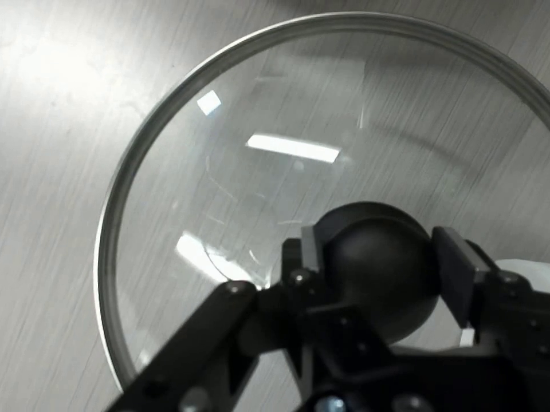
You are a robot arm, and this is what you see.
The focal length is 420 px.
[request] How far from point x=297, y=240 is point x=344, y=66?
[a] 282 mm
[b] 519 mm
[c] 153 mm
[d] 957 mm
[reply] c
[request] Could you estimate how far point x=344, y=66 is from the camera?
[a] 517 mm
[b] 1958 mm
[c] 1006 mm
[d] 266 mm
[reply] d
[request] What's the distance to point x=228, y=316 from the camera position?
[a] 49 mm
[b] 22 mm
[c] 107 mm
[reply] c
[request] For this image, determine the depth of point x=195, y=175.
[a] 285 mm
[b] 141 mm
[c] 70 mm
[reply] a
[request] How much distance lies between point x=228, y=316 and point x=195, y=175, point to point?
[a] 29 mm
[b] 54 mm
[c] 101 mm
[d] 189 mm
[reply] d
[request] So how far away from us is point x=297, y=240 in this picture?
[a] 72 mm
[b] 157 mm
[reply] b
